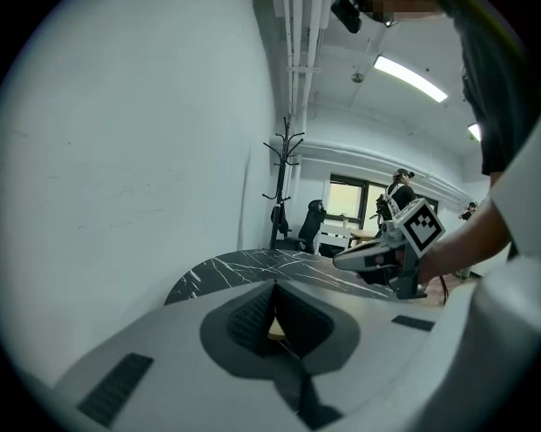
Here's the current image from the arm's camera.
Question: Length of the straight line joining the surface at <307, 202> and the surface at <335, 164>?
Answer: 0.93 m

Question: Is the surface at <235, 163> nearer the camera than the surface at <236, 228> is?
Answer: yep

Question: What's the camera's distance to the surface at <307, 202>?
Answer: 2.36 m

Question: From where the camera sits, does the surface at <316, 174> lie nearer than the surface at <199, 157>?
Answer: nope

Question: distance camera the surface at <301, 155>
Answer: 2.24 m

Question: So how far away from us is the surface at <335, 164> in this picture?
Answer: 2.26 m

